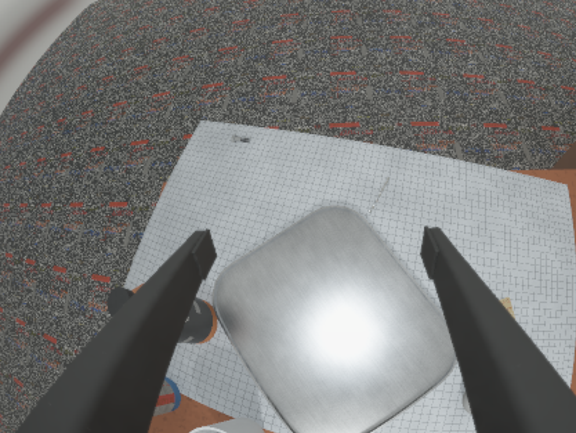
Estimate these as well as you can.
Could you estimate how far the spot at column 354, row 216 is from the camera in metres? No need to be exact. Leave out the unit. 0.4
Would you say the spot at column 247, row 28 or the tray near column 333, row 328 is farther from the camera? spot at column 247, row 28
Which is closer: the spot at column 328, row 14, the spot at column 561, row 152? spot at column 561, row 152
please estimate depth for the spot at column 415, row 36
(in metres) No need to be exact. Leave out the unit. 1.5
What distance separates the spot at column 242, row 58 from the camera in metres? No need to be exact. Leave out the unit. 1.6
